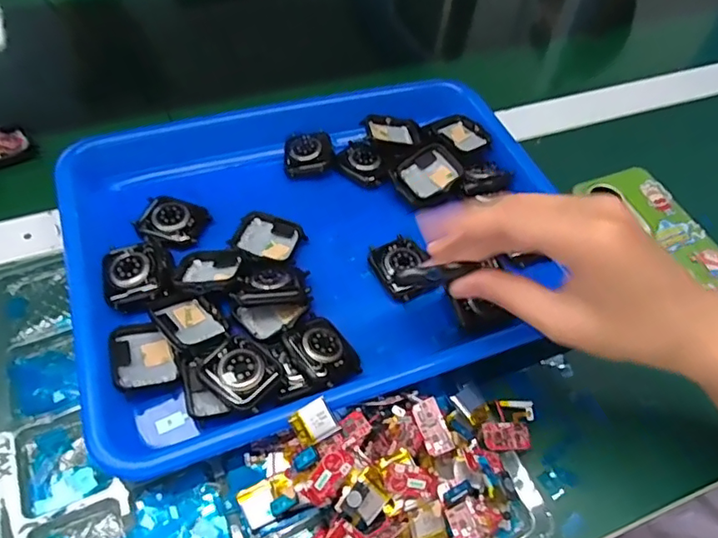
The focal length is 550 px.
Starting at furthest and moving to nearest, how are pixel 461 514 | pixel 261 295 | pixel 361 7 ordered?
1. pixel 361 7
2. pixel 261 295
3. pixel 461 514

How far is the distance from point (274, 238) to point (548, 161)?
0.393m

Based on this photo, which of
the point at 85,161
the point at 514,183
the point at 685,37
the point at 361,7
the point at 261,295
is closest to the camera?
the point at 261,295

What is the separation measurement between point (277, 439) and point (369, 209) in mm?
173

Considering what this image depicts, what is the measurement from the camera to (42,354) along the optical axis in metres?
0.335

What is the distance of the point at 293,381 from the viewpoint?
0.309 meters

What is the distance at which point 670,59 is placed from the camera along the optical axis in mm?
1165

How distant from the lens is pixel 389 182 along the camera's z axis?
406mm

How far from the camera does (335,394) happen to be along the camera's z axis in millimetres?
287

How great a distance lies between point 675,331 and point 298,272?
0.211 meters

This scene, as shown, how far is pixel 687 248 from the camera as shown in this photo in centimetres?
40.3

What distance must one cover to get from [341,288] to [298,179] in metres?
0.100

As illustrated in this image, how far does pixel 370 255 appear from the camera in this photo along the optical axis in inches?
14.51

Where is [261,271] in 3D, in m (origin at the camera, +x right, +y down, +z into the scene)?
(-0.061, 0.001, 0.341)

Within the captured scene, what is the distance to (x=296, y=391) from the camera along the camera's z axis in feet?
1.011

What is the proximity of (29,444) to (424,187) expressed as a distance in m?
0.295

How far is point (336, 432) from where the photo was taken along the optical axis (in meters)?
0.279

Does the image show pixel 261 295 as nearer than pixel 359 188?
Yes

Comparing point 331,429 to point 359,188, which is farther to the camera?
point 359,188

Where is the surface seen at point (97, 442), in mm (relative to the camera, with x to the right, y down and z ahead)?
(-129, 85, 268)

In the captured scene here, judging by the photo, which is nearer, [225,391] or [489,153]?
[225,391]

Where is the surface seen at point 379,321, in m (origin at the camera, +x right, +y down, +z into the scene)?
(0.013, 0.034, 0.348)

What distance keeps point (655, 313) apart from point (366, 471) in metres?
0.155
